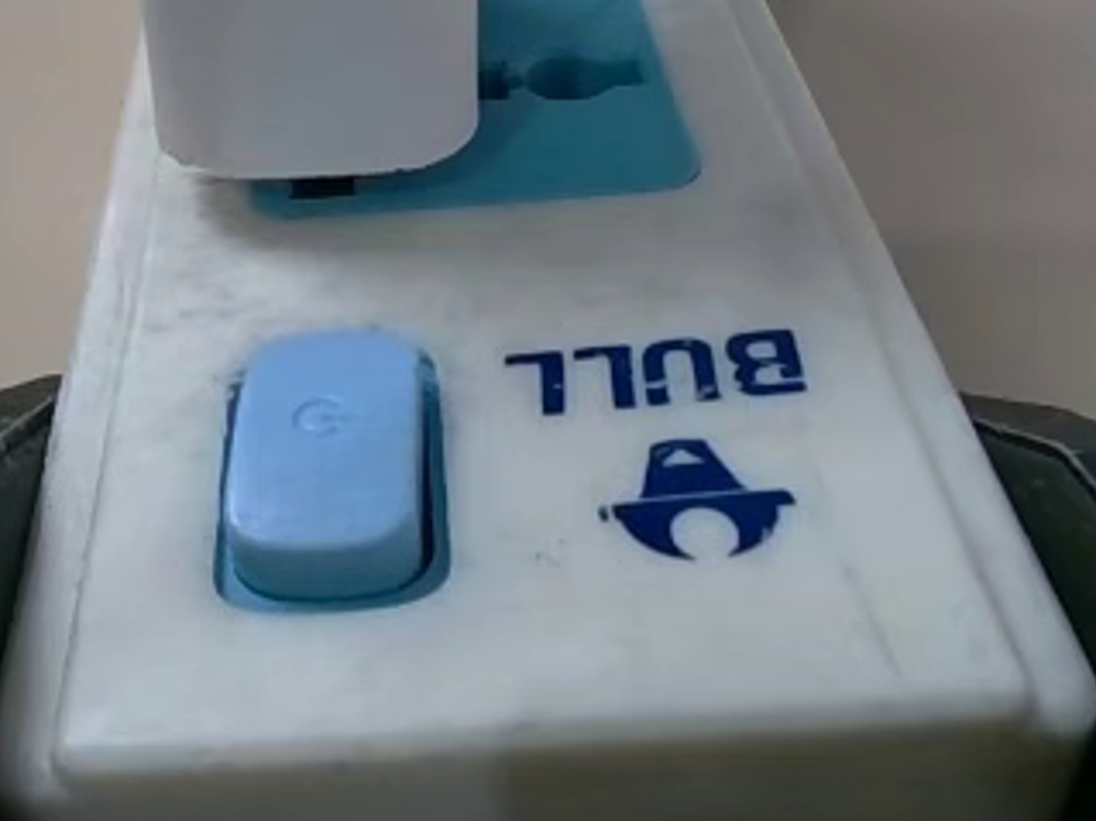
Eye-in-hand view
To carry something from the blue switch over to the power strip, which direction in the camera image does the arm travel, left or right?
[1] right
[2] left
[1] right
If the picture were mirrored vertically, on which side of the power strip would the blue switch show up, left or right?
[1] left
[2] right
[1] left
